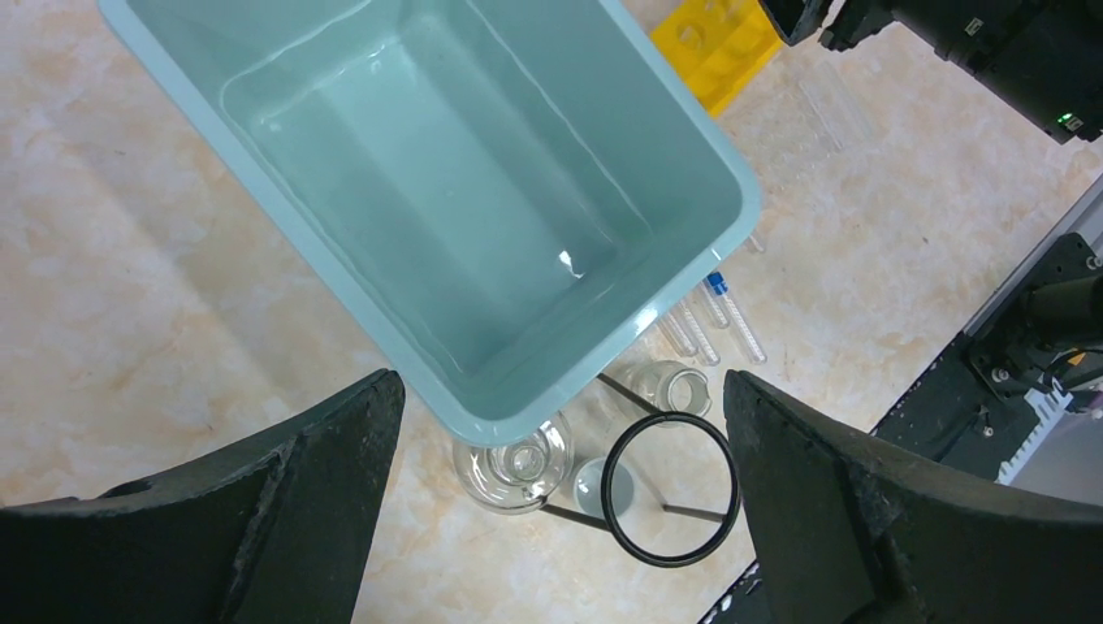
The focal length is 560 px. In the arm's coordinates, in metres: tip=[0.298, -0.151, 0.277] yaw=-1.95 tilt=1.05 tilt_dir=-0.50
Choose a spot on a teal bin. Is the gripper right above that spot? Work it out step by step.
Teal bin: at (476, 150)
Where the gripper would land: (502, 396)
Error right in the picture ≈ -0.013 m
Error up in the picture ≈ 0.184 m
Picture right, in the arm's axes = (cos(yaw), sin(yaw)) = (cos(-1.95), sin(-1.95)) = (-0.370, -0.929)
Picture up, in the arm's axes = (-sin(yaw), cos(yaw)) = (0.929, -0.370)
Move = error right × picture right + error up × picture up = -0.013 × (-0.370, -0.929) + 0.184 × (0.929, -0.370) = (0.176, -0.056) m
Target = tip + move = (0.298, -0.151) + (0.176, -0.056) = (0.474, -0.207) m
Distance to move = √(0.176² + (-0.056)²) = 0.185 m
Lined up (within 0.02 m)? 0.185 ≥ 0.02, so no
